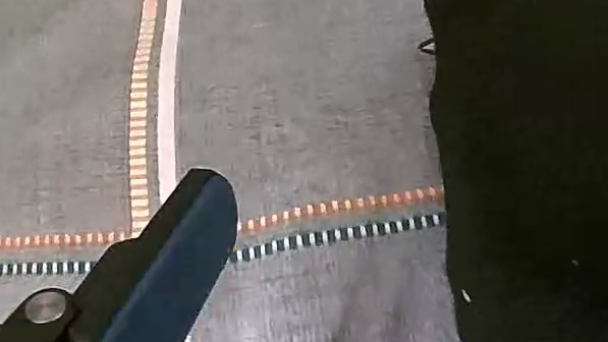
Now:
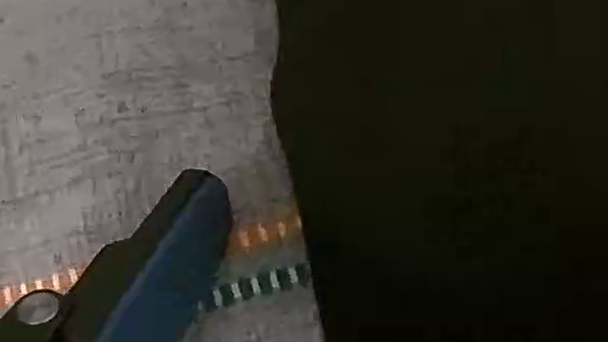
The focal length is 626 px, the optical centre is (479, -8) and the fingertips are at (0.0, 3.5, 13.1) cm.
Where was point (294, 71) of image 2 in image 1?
[444, 104]
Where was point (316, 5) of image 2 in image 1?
[459, 63]
